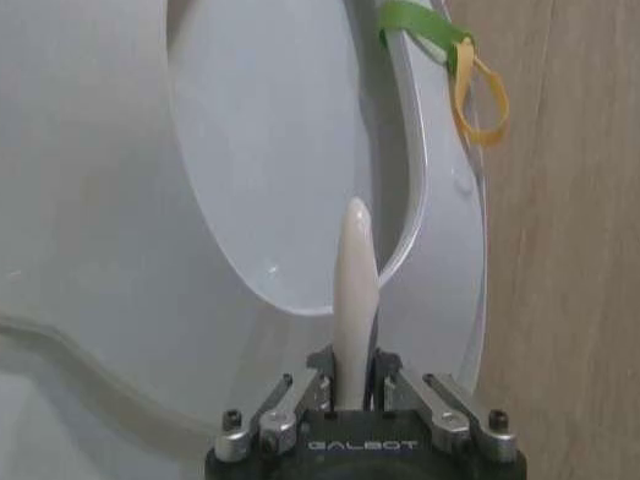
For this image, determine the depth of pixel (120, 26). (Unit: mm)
188 mm

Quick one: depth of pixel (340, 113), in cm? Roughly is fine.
37 cm

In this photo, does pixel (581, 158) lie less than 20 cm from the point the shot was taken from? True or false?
false

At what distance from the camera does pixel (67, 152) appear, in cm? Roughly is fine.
18 cm

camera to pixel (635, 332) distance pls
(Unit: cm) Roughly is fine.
47 cm

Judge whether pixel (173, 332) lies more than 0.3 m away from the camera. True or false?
false

